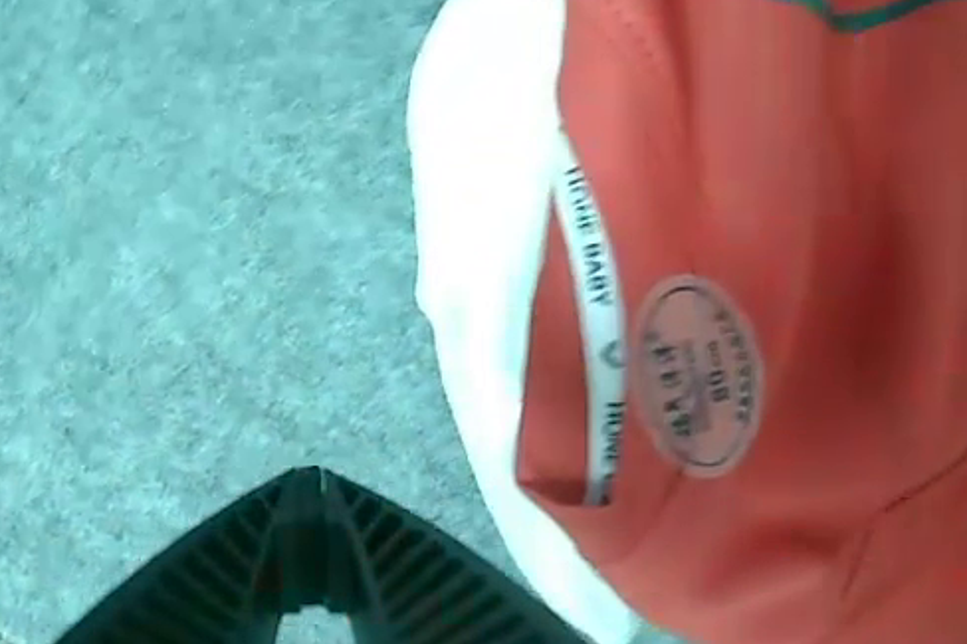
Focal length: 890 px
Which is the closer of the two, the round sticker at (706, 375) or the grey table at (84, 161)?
The round sticker.
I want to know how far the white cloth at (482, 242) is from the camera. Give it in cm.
Approximately 19.5 cm.
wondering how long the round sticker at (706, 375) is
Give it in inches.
Approximately 1.4 in.
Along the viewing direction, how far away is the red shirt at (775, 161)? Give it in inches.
Approximately 6.5 in.
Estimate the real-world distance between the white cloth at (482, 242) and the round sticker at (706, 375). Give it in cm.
Approximately 5.6 cm.
